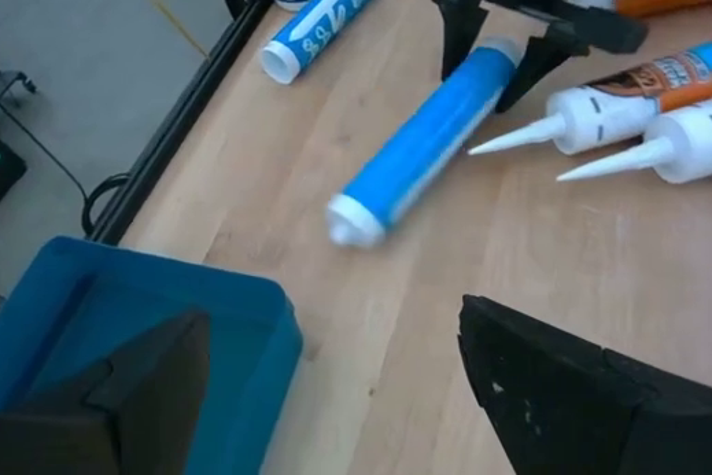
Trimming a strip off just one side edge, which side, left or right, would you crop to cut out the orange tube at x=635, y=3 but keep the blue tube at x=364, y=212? right
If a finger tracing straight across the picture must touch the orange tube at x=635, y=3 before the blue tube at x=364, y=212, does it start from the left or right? right
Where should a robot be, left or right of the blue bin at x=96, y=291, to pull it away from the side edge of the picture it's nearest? right
